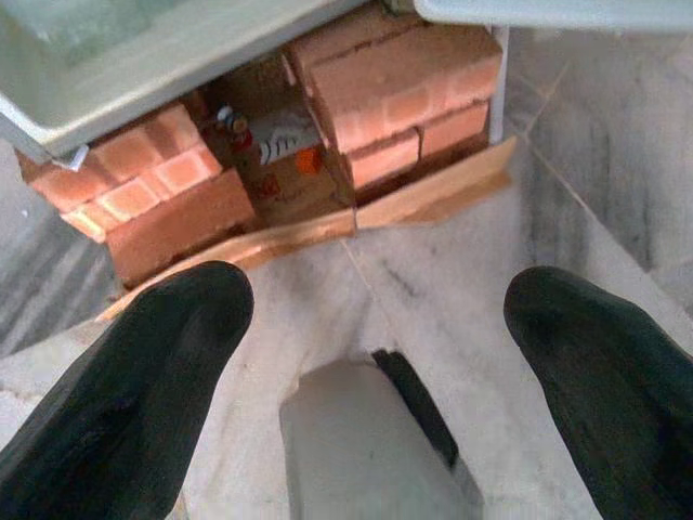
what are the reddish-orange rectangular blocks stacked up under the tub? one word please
bricks
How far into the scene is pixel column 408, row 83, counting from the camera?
18.6 inches
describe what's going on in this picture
a gripper with two dark fingers is pointed down at a marble-like floor, facing a pale tub propped on red bricks with some small items in cardboard tucked between them.
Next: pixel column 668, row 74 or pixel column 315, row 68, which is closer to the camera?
pixel column 315, row 68
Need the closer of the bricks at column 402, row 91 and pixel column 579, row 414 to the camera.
pixel column 579, row 414
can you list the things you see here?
there are stacks of red bricks, a pale tub on top, a cardboard box with some small items in it, a marble-like floor, and dark gripper fingers.
